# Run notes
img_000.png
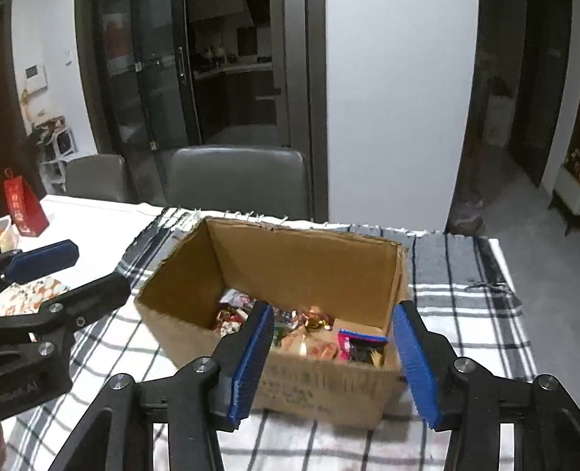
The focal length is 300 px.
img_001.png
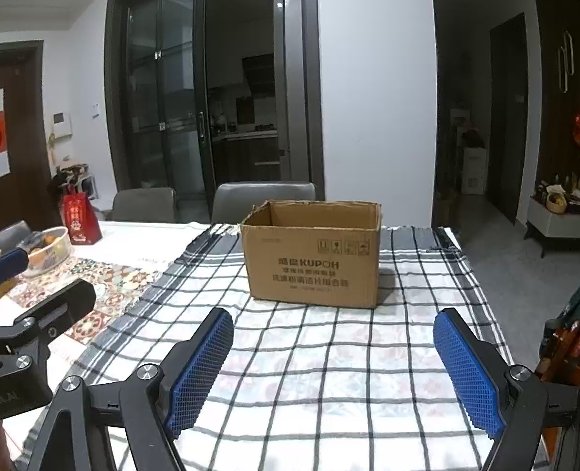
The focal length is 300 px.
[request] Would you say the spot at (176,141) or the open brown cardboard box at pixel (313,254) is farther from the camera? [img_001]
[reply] the spot at (176,141)
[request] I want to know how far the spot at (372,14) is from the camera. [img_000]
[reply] approx. 34.1 in
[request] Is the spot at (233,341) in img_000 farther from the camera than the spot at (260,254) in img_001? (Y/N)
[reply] N
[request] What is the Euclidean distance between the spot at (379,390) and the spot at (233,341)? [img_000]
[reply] approx. 6.0 in
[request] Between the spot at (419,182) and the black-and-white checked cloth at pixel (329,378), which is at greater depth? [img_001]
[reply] the spot at (419,182)
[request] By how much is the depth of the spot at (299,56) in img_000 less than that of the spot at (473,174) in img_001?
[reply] 73.0 in
